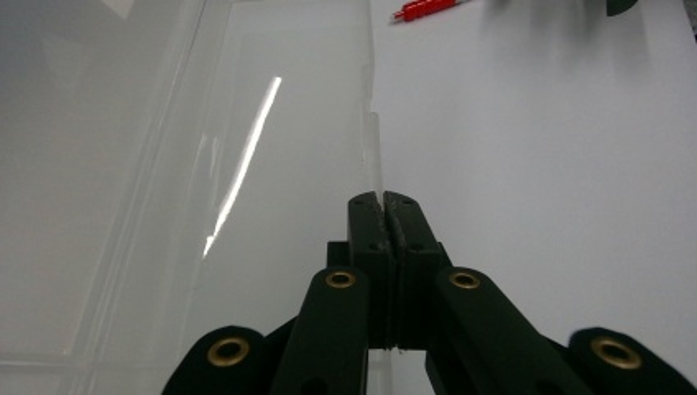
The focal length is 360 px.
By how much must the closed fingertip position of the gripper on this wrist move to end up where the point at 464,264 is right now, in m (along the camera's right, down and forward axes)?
(0.049, 0.026, 0.066)

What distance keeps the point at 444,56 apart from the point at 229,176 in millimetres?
176

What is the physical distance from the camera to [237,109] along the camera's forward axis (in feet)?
0.845

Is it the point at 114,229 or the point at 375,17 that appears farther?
the point at 375,17

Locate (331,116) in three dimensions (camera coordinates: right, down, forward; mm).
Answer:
(-12, -56, 245)

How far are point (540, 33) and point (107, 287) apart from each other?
334mm

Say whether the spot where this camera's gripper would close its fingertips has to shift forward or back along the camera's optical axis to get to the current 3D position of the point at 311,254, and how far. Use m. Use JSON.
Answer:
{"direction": "forward", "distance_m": 0.082}

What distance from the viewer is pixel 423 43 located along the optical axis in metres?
0.272

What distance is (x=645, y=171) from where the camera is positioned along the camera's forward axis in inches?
7.65

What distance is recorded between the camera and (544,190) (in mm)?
196

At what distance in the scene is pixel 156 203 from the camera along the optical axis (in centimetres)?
22.7

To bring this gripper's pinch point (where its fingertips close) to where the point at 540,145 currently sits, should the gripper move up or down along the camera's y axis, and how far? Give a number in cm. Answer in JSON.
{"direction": "up", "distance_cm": 3.8}

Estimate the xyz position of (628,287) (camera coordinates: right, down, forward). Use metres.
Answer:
(0.131, 0.042, 0.165)

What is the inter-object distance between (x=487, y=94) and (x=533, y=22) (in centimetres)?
8.8

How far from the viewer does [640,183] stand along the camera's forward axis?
19.1cm

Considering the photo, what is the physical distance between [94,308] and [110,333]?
20 mm

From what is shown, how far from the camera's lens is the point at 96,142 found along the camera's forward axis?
10.20 inches

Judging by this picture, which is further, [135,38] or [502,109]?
[135,38]

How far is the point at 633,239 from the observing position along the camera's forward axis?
17.6 centimetres

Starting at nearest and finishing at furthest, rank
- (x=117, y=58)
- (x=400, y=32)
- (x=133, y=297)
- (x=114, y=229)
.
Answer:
(x=133, y=297) < (x=114, y=229) < (x=400, y=32) < (x=117, y=58)

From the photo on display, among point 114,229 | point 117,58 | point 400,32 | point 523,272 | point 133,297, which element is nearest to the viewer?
point 523,272

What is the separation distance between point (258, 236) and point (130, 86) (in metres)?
0.186

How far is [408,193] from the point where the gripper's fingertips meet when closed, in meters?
0.094

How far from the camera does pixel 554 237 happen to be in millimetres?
181

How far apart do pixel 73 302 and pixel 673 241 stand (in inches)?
12.51

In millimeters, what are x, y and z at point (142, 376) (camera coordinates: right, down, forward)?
(-102, 88, 174)

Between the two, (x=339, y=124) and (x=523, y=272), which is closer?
(x=523, y=272)
